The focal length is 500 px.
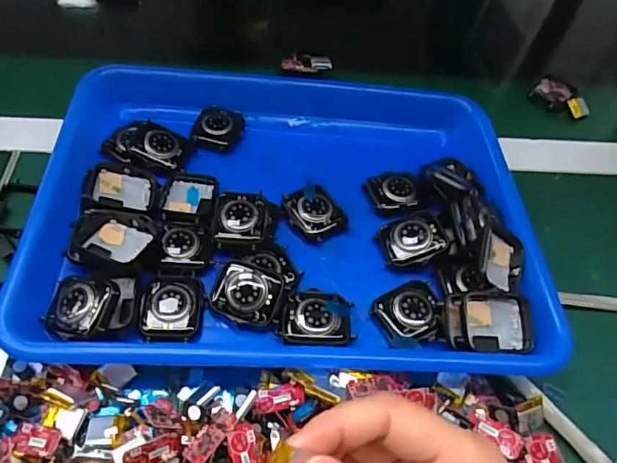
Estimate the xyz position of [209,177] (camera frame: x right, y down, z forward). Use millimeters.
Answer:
(-72, -40, 361)

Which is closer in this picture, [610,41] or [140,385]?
[140,385]

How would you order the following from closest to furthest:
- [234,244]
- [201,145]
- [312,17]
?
[234,244] → [201,145] → [312,17]

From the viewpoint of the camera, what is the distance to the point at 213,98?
1.372 ft

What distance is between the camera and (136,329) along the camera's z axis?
0.29 meters

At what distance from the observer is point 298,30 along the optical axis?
227.9 cm

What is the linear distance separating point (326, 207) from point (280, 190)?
37 mm

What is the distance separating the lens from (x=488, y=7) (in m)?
2.09

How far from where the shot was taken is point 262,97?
42.5cm

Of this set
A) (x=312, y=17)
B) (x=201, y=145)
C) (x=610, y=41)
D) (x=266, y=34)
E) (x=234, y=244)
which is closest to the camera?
(x=234, y=244)

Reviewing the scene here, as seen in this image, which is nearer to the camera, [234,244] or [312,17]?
[234,244]

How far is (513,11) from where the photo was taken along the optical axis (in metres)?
1.77

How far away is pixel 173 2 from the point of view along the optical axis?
120.2 cm

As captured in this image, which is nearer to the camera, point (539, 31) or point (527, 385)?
point (527, 385)

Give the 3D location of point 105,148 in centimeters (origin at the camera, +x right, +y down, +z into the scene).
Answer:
(-15.0, -6.1, 36.3)

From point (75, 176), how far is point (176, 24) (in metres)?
1.03

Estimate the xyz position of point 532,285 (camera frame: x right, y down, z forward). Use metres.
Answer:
(0.142, 0.035, 0.329)

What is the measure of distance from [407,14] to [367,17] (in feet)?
0.56

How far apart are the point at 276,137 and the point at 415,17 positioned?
82.59 inches

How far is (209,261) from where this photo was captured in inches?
12.69

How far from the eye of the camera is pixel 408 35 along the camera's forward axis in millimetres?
2296

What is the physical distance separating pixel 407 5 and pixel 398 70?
0.936 feet

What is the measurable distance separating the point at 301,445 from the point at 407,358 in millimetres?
147
